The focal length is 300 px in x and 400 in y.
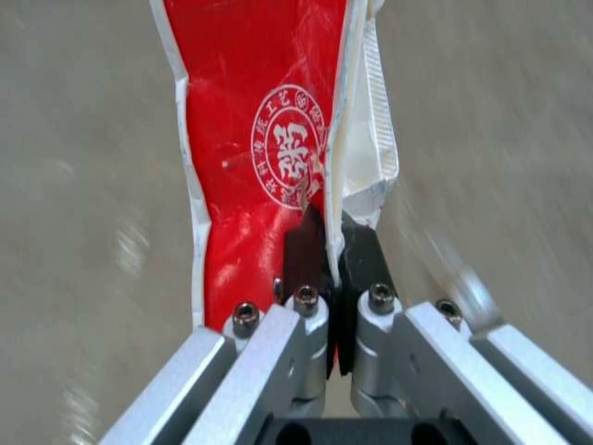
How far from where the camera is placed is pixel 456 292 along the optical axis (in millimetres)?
505

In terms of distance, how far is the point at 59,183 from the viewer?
615mm

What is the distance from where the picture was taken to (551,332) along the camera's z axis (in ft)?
1.57

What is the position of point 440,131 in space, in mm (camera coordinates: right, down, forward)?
(307, -149, 652)

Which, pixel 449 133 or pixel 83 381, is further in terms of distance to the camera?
pixel 449 133

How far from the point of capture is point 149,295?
515mm

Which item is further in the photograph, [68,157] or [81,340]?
[68,157]

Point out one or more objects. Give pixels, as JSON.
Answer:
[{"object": "wrapper", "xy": [259, 142]}]

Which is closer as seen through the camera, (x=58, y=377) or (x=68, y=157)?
(x=58, y=377)

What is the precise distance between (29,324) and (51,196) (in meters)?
0.20

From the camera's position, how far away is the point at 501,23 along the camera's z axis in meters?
0.80

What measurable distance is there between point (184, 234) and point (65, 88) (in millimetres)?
475

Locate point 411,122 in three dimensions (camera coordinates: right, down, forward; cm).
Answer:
(24.9, -16.7, 66.5)

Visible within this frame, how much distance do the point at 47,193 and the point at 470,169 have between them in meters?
0.86

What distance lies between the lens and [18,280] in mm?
530

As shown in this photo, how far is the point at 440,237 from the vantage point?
1.804 feet

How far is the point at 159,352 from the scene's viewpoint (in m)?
0.47

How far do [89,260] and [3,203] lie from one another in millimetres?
231
